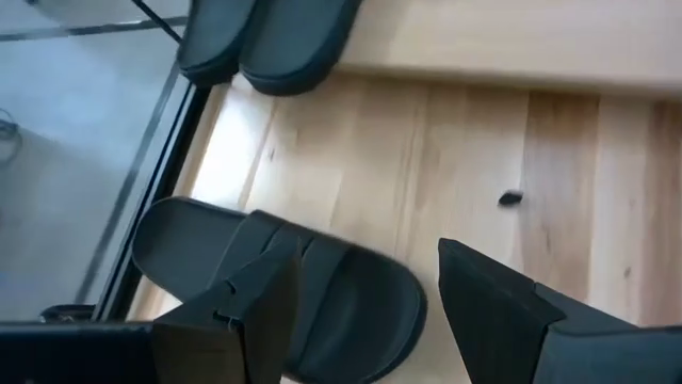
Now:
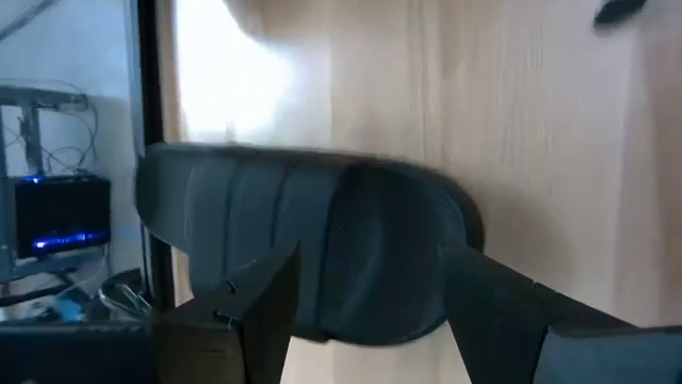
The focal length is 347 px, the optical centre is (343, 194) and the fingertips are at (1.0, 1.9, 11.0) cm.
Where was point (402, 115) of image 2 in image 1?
[384, 224]
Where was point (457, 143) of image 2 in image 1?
[416, 250]
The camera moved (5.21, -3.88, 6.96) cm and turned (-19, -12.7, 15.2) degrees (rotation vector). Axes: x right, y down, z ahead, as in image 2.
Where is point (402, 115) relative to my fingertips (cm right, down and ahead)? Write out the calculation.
Same point in image 1: (384, 224)
Lens distortion: small
Without the rotation = (384, 224) rotated by (19, 12.7, -15.2) degrees = (459, 82)
Parallax in x = 459 - 402 = 57 px
Pixels from centre = 459 - 343 = 116 px
Depth = (focal length * move right - pixels from centre * move ahead) / parallax = (347 * 5.21 - 116 * 6.96) / 57 = (1807.87 - 807.36) / 57 = 1000.51 / 57 = 17.6 cm
Right of the camera = (x - centre x) * depth / focal length = (402 - 343) * 17.6 / 347 = 3.0 cm
Down from the camera = (y - centre y) * depth / focal length = (115 - 194) * 17.6 / 347 = -4.0 cm
Offset = (right, down, depth) - fingertips = (3.0, -4.0, 17.6) - (1.0, 1.9, 11.0) = (2.0, -5.9, 6.6) cm
If I closed now, would that point be between the fingertips? no
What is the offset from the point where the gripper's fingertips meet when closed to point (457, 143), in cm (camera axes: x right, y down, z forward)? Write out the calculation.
Same point in image 1: (416, 250)
Lens distortion: small
Without the rotation = (416, 250) rotated by (19, 12.7, -15.2) degrees = (500, 100)
Parallax in x = 500 - 457 = 43 px
Pixels from centre = 500 - 343 = 157 px
Depth = (focal length * move right - pixels from centre * move ahead) / parallax = (347 * 5.21 - 157 * 6.96) / 43 = (1807.87 - 1092.72) / 43 = 715.15 / 43 = 16.6 cm
Right of the camera = (x - centre x) * depth / focal length = (457 - 343) * 16.6 / 347 = 5.5 cm
Down from the camera = (y - centre y) * depth / focal length = (143 - 194) * 16.6 / 347 = -2.4 cm
Offset = (right, down, depth) - fingertips = (5.5, -2.4, 16.6) - (1.0, 1.9, 11.0) = (4.5, -4.3, 5.6) cm
If I closed now, would that point be between the fingertips? no
